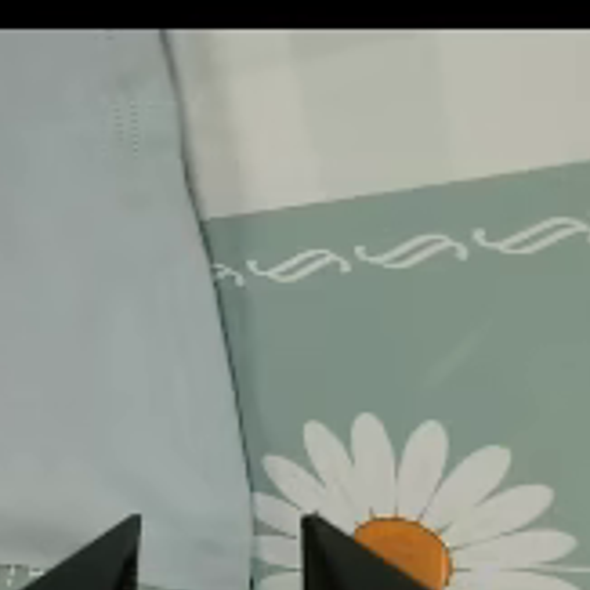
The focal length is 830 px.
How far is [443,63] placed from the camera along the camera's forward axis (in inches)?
9.21

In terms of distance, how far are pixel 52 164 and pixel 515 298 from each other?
6.12 inches

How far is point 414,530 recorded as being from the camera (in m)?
0.294

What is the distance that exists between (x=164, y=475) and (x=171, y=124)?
0.135 m

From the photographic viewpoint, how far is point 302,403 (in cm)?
28.8

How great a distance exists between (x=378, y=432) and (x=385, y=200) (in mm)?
81

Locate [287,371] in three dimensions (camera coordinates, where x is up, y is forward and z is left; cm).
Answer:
(-2.6, 28.5, 0.2)

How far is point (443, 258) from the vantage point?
25.6 centimetres

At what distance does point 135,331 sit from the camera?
295 mm

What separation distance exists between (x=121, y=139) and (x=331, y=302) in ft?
0.280

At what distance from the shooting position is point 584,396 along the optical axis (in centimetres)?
25.9

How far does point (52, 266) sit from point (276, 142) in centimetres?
9.6

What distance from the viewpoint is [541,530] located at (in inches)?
11.05

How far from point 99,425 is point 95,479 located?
0.088 ft

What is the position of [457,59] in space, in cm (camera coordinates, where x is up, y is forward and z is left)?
(6.2, 23.3, -4.2)

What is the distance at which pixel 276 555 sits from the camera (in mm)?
316

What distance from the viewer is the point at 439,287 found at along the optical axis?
0.259m

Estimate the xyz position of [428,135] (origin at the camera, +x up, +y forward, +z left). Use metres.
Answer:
(0.044, 0.243, -0.037)
